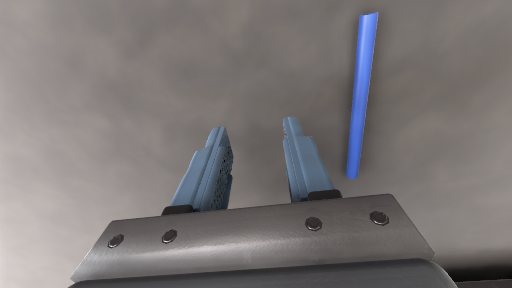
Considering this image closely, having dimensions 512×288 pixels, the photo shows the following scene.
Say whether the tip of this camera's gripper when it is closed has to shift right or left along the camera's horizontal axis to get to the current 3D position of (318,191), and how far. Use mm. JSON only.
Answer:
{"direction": "right", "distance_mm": 23}

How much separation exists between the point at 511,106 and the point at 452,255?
24.6cm

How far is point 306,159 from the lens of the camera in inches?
3.89

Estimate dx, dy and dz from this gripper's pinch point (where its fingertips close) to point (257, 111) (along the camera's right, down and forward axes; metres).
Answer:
(0.001, -0.026, 0.039)

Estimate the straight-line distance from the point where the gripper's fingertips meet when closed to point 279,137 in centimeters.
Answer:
5.8

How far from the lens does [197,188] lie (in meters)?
0.094

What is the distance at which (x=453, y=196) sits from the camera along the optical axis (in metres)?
0.246

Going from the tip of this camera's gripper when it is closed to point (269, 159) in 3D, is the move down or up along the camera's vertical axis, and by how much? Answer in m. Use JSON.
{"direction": "down", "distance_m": 0.021}

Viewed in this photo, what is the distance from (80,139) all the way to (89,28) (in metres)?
0.112

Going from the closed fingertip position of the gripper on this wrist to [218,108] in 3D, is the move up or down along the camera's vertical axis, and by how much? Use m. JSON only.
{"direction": "up", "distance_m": 0.029}

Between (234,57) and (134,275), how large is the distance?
0.155 m

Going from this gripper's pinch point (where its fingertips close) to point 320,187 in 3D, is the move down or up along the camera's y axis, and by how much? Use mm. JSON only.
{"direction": "down", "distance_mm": 21}

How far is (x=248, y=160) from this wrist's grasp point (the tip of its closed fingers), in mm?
73

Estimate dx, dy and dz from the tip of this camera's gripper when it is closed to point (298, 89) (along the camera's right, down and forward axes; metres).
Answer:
(0.037, -0.044, 0.028)

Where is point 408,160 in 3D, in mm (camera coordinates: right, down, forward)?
(162, 18, 220)

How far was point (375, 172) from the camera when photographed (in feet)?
0.751

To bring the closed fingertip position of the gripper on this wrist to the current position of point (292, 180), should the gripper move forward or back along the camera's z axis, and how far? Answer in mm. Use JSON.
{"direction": "back", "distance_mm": 63}

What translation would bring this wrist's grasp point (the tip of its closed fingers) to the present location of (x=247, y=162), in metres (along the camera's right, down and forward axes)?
(-0.010, 0.024, 0.071)

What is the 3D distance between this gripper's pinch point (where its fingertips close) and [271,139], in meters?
0.057

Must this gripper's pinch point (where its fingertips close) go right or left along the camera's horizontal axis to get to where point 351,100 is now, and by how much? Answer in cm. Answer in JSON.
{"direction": "right", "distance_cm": 8.5}
